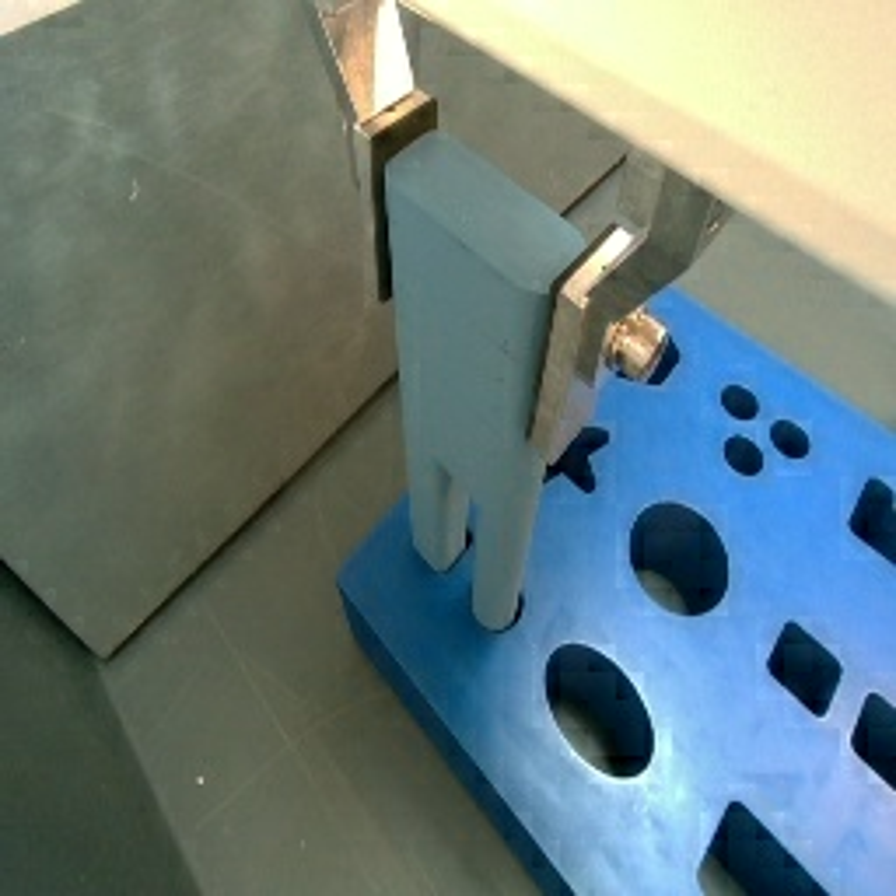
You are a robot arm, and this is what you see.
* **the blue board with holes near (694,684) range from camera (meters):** 0.217
